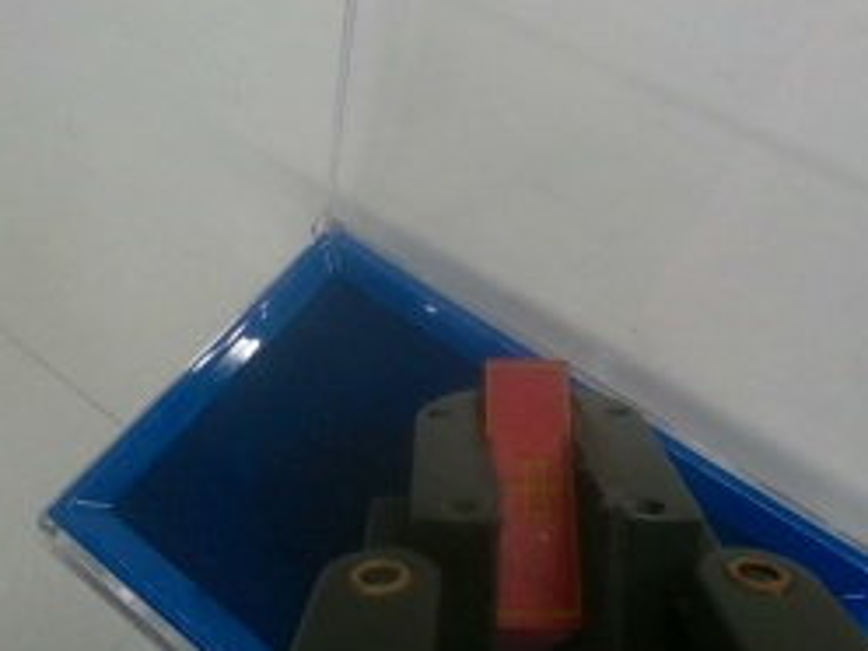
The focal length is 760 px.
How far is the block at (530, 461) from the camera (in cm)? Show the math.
Physical size ≈ 3.7 cm
Opposite edges: (525, 361), (541, 647)
Size in pixels = √((541 − 525)² + (647 − 361)²) = 286 px
Distance from the camera = focal length × physical size / size in pixels = 760 × 3.7 / 286 = 9.8 cm
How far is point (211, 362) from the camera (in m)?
0.153
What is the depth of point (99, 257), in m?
0.187
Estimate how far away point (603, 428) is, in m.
0.094
